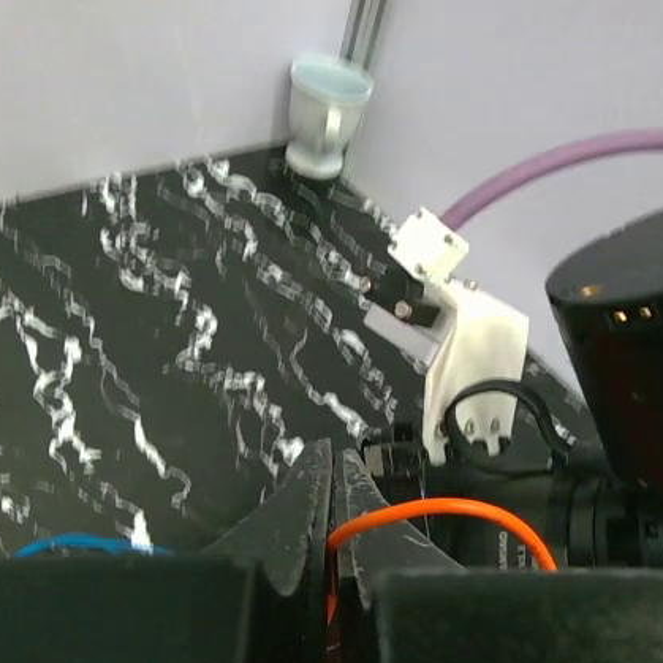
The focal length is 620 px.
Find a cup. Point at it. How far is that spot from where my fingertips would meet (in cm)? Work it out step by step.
Where the fingertips would meet: at (337, 465), depth ≈ 14.9 cm
Cup: at (331, 87), depth ≈ 64.7 cm
Ahead = object depth − fingertip depth = 64.7 − 14.9 = 49.8 cm
Right of the fingertips ≈ -1.3 cm
Down from the fingertips ≈ -33.3 cm
Total distance = √(ahead² + right² + down²) = √(49.8² + (-1.3)² + (-33.3)²) = 59.9 cm
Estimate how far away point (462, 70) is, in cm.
58.4
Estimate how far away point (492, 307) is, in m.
0.210
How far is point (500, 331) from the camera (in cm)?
21.1
